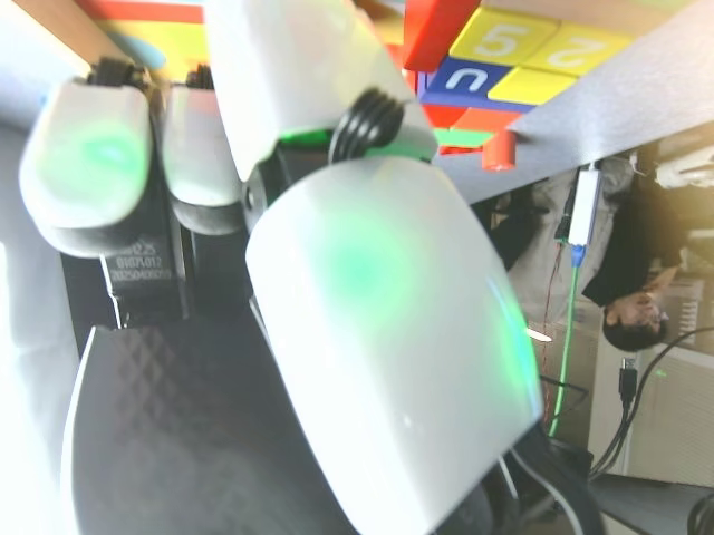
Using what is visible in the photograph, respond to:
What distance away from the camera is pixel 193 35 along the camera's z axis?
0.572 feet

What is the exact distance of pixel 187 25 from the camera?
166 mm

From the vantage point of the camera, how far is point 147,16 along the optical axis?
16.0cm

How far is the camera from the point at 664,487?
0.405m

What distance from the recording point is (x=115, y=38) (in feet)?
0.573

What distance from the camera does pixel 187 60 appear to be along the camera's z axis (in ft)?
0.645

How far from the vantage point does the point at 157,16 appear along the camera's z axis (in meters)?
0.159

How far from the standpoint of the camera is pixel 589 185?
417 mm

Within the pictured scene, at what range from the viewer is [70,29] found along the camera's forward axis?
0.144 meters
